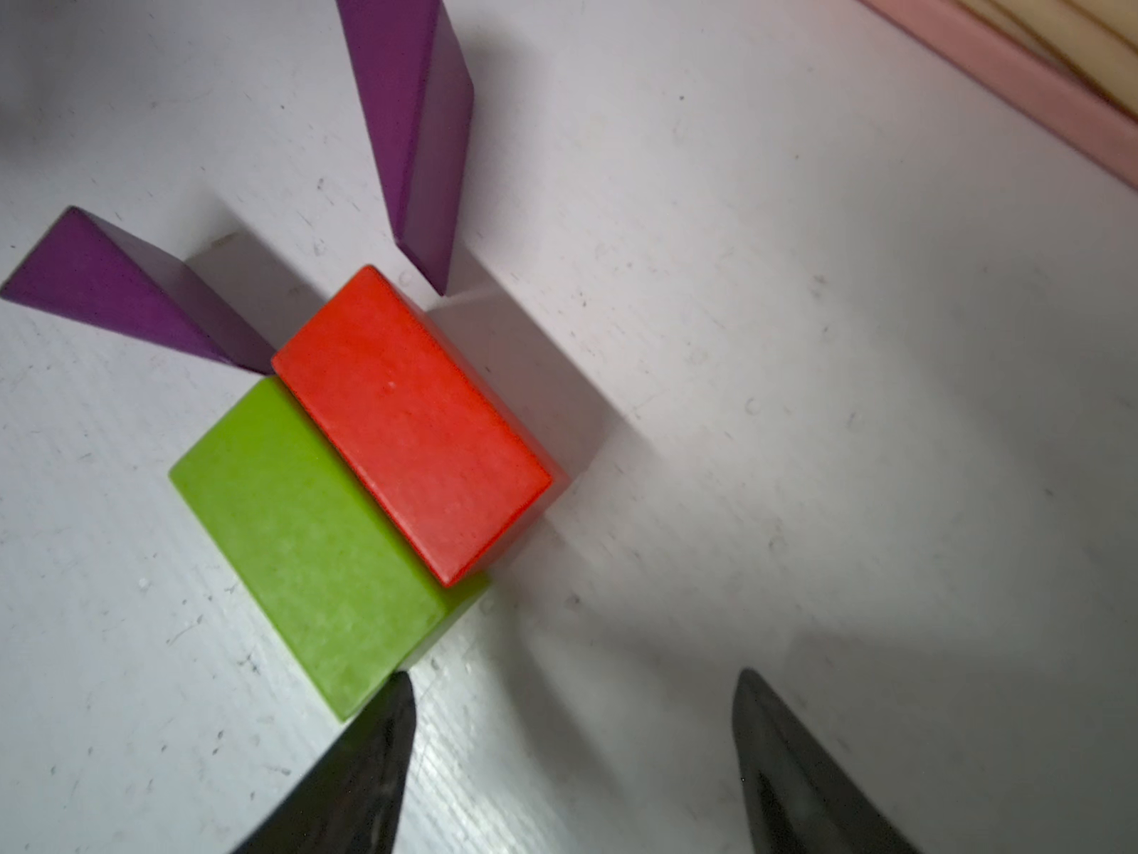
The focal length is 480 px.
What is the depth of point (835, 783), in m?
0.07
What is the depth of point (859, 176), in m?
0.12
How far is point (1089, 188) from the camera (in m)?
0.12
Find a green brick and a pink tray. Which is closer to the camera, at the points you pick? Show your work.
Green brick: pixel (329, 567), depth: about 9.3 cm
Pink tray: pixel (998, 63), depth: about 11.6 cm
Depths: 9.3 < 11.6
Closer to the camera: green brick
